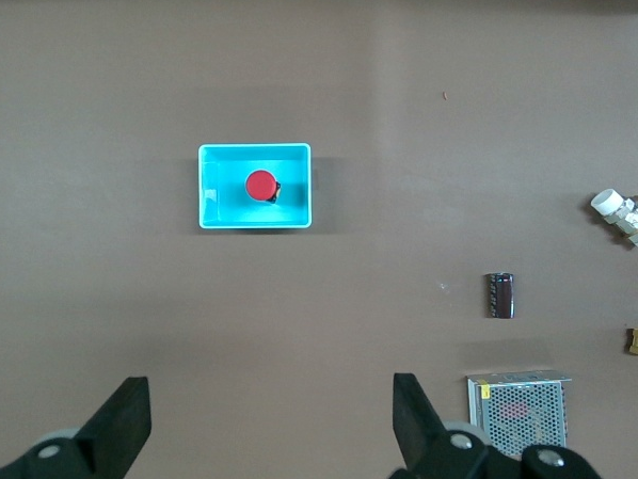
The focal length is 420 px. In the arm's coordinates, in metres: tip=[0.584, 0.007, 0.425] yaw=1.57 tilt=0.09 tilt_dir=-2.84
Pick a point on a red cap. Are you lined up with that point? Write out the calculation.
Red cap: pixel (261, 186)
Spot straight below the gripper: (301, 271)
Offset right in the image ≈ -0.046 m
Offset up in the image ≈ 0.116 m
Image right, in the arm's axes = (cos(yaw), sin(yaw)) = (cos(1.57), sin(1.57)) = (0.001, 1.000)
Image up, in the arm's axes = (-sin(yaw), cos(yaw)) = (-1.000, 0.001)
Move = offset right × image right + offset up × image up = -0.046 × (0.001, 1.000) + 0.116 × (-1.000, 0.001) = (-0.116, -0.046) m
New position = tip + move = (0.584, 0.007) + (-0.116, -0.046) = (0.468, -0.039) m
Length of the move = √((-0.116)² + (-0.046)²) = 0.125 m
Lined up (within 0.02 m)? 0.125 ≥ 0.02, so no
